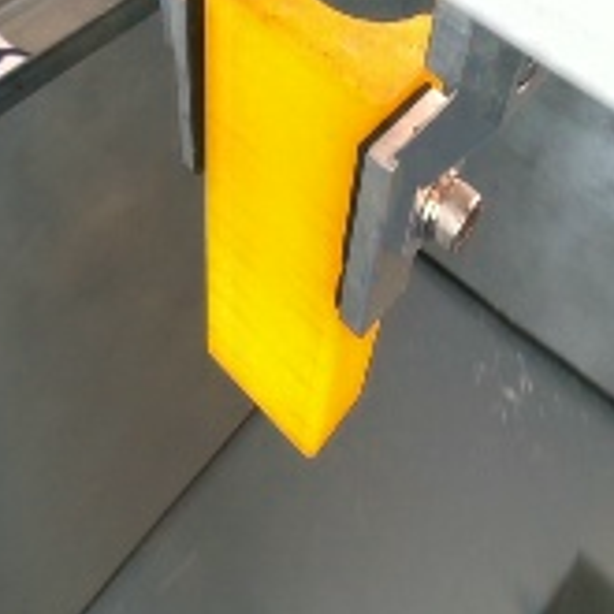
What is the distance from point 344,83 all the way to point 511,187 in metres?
0.39

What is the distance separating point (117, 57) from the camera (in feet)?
1.17

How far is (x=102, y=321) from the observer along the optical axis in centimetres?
34.7

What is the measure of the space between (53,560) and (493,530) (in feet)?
0.92

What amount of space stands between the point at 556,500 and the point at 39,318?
0.35 meters

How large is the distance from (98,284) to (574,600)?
0.32 meters

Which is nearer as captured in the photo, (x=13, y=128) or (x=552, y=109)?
(x=13, y=128)

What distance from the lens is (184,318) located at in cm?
38.1

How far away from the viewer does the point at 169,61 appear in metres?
0.38

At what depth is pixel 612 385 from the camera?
44.3 centimetres

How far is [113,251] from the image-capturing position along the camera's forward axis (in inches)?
13.87

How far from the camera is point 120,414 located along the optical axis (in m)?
0.35

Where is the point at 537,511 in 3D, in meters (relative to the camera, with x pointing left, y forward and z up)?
(-0.154, 0.405, -0.104)

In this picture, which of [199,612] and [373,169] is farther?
[199,612]

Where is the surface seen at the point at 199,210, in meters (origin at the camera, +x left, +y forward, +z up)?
(0.073, 0.390, 0.049)

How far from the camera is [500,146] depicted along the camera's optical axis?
0.48 metres

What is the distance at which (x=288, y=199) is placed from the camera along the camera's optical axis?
0.14 meters

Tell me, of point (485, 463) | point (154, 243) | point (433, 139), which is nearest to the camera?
point (433, 139)

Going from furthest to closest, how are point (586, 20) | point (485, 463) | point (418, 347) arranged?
point (418, 347) > point (485, 463) > point (586, 20)

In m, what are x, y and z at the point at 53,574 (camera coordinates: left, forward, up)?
(0.149, 0.326, -0.119)

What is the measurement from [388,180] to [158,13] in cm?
31.3

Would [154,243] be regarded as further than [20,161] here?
Yes

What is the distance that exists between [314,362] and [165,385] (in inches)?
8.96
